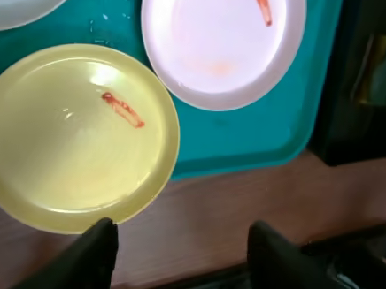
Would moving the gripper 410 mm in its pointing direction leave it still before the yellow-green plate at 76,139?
No
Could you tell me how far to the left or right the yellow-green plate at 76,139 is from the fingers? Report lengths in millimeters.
Left: 106 mm
